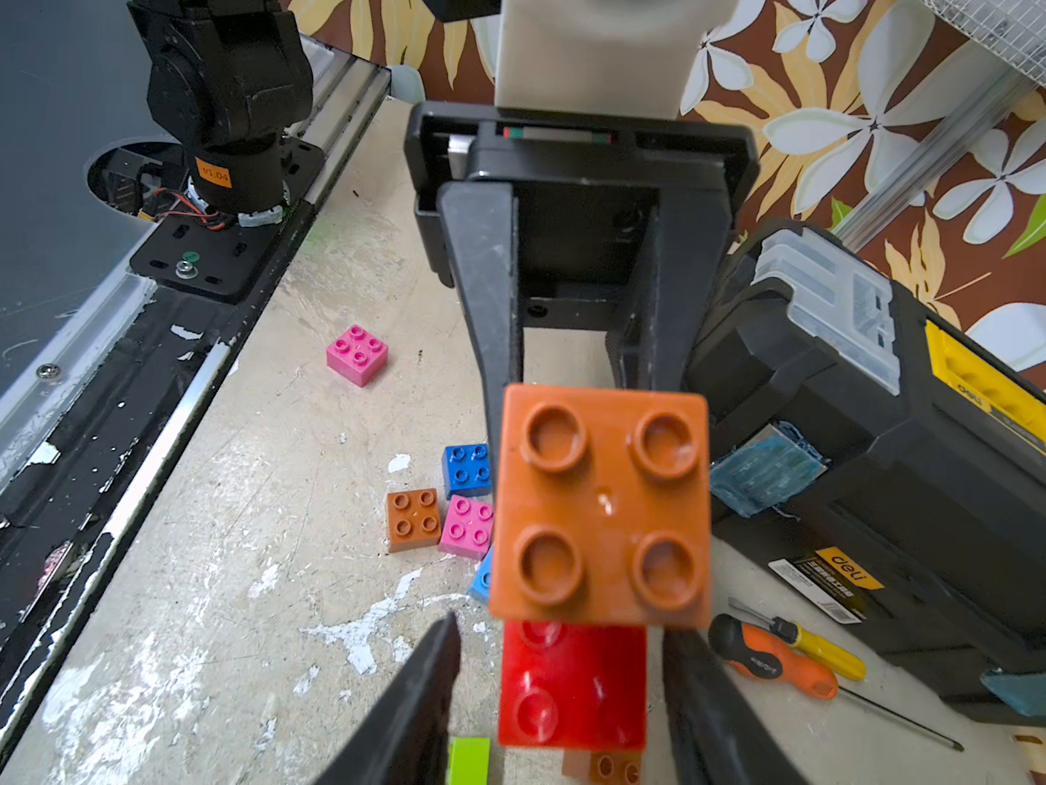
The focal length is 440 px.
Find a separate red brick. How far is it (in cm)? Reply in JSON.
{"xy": [571, 685], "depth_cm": 8.8}
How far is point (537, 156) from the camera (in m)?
0.118
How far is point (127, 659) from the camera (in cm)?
22.2
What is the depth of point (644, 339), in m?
0.115
